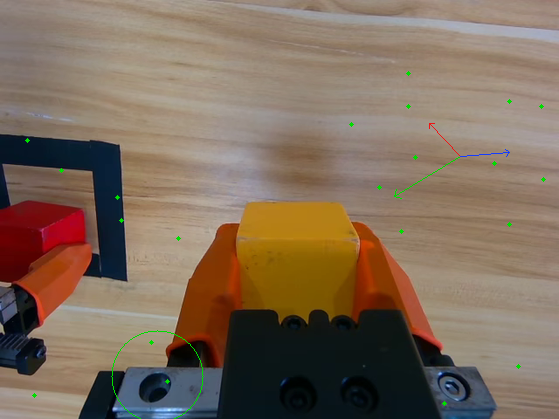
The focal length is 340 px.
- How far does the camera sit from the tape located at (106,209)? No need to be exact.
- 24 centimetres
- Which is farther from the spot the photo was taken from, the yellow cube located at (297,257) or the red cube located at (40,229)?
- the red cube
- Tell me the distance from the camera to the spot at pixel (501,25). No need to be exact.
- 19 centimetres
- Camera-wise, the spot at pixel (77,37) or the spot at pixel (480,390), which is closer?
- the spot at pixel (480,390)
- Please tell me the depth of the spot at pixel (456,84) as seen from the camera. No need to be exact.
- 20 centimetres
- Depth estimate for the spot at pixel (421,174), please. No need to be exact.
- 22 centimetres
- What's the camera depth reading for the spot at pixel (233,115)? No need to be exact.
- 21 centimetres
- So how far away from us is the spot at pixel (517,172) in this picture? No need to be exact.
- 22 centimetres
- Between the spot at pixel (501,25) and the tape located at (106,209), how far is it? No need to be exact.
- 27 centimetres
